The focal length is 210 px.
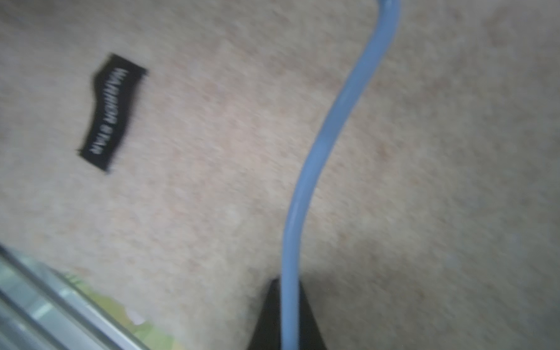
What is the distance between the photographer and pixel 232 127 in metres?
0.088

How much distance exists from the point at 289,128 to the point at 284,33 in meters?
0.034

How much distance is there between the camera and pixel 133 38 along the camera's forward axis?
92mm

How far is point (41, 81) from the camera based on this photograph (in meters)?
0.099

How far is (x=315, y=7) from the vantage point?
7.9cm

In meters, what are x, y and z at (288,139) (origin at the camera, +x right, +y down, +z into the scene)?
(0.004, -0.013, 0.085)

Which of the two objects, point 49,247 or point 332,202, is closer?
point 332,202

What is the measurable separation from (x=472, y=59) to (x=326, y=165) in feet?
0.197

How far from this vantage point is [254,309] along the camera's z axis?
92 millimetres

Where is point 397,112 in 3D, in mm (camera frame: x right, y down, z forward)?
(43, -22, 77)

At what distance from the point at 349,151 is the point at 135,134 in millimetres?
93

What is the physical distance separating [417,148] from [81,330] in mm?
230

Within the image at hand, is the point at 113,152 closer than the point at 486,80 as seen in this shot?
No

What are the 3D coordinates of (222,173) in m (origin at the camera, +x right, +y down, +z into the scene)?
(-0.024, -0.001, 0.090)

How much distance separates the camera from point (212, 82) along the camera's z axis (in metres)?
0.088

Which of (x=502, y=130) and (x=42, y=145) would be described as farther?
(x=42, y=145)

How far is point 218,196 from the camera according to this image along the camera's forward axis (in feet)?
0.299

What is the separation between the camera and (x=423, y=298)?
8.2 cm

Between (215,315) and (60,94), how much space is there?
118 mm

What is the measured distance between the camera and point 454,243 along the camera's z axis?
0.078 metres

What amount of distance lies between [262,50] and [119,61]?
6.5 cm
